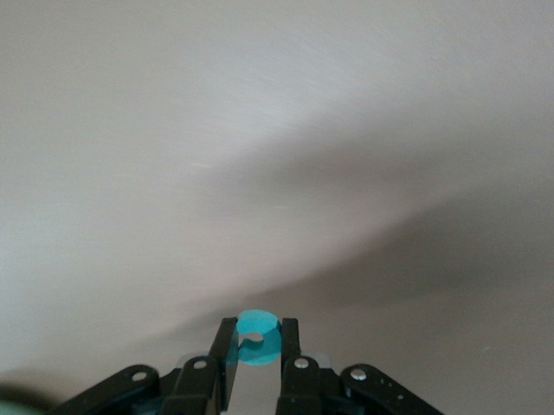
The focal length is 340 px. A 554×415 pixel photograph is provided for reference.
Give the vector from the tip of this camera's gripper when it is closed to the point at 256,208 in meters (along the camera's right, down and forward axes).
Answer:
(-0.002, -0.064, 0.015)

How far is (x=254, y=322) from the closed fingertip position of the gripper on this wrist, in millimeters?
20

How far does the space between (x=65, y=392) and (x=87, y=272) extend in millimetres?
92

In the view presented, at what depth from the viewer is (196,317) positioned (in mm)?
199

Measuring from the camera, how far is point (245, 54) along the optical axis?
0.164 m

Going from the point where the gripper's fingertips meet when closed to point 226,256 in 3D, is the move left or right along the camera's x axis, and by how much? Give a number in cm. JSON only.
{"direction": "left", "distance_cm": 1.9}

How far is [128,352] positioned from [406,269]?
0.578 feet

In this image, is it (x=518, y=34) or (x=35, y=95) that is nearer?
(x=518, y=34)

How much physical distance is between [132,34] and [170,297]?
0.474ft

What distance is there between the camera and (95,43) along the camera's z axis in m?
0.172

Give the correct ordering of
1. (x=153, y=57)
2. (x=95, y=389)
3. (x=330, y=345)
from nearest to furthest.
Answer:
(x=95, y=389) → (x=153, y=57) → (x=330, y=345)

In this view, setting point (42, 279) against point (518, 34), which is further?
point (42, 279)

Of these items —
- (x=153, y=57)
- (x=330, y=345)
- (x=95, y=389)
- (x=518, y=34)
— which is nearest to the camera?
(x=95, y=389)

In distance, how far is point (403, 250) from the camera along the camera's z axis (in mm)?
174

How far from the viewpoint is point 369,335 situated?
0.187m

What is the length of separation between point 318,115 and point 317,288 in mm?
92

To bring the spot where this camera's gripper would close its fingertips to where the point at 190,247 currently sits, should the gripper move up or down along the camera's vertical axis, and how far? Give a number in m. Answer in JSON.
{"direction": "up", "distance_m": 0.042}

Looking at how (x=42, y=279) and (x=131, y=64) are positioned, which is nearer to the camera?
(x=131, y=64)

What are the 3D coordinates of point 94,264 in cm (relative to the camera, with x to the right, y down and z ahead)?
(-11.1, 3.2, 20.0)

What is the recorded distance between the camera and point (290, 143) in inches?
6.69

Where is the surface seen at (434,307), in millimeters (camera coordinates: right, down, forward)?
(83, 52, 179)

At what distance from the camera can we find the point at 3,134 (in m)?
0.189

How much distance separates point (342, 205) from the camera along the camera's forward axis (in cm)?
17.3

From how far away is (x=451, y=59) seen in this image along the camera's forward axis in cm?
15.2

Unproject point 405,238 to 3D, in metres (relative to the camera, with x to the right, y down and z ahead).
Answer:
(0.065, 0.014, 0.173)

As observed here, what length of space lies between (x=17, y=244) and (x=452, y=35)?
265 mm
